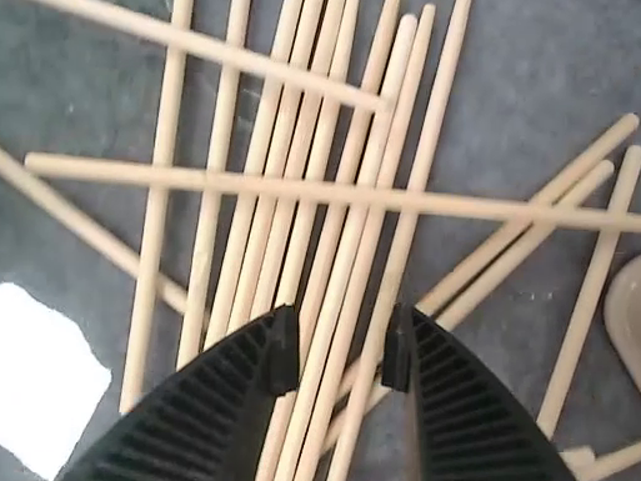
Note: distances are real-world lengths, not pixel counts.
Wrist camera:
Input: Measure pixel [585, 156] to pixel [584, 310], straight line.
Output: Approx. 5.1 centimetres.
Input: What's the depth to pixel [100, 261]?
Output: Approx. 18.0 centimetres.
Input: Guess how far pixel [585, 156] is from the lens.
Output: Approx. 18.3 centimetres.
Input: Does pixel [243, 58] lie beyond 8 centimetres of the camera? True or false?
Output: True.
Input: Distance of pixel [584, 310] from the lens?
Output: Approx. 18.2 centimetres.
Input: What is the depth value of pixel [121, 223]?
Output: Approx. 18.0 centimetres.
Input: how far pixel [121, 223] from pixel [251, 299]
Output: Approx. 4.7 centimetres.
